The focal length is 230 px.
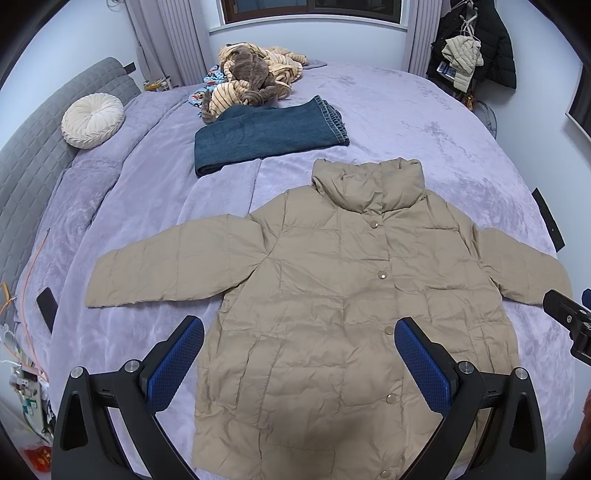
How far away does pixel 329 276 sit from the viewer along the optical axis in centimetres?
37.0

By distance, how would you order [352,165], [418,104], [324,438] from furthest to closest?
[418,104] → [352,165] → [324,438]

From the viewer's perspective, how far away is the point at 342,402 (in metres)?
0.250

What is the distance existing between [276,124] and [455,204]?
526 mm

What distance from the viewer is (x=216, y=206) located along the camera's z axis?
1.566ft

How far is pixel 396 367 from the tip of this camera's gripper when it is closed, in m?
0.226

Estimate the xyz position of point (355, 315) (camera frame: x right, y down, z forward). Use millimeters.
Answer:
(85, 92, 320)

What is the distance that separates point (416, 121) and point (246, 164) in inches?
24.37

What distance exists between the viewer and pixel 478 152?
1.787 feet

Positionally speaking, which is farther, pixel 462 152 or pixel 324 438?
pixel 462 152

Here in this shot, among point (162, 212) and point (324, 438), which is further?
point (162, 212)

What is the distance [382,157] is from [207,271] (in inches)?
19.57

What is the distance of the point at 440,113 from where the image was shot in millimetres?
673

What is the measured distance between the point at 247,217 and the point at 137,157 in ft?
1.714

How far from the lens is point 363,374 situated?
0.264 m

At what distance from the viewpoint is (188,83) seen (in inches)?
54.00

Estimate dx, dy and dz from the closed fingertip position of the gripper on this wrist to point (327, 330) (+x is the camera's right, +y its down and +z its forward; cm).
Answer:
(4.3, 7.4, 17.5)

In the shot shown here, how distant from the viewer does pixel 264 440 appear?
0.774 feet

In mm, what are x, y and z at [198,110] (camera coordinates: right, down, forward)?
(-382, -548, 700)

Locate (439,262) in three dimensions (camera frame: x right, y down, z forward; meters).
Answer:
(0.259, 0.019, 0.358)

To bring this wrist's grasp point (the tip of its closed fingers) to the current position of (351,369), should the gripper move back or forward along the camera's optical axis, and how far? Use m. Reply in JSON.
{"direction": "forward", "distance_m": 0.138}

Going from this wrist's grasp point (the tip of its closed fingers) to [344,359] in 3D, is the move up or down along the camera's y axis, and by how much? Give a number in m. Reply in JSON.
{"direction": "down", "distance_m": 0.108}

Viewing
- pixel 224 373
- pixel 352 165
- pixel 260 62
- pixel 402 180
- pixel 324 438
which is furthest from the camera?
pixel 260 62

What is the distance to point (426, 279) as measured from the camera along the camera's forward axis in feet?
1.144

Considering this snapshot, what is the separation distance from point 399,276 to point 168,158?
68.2 centimetres

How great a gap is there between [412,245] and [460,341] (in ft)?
0.637

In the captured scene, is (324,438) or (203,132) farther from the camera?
(203,132)
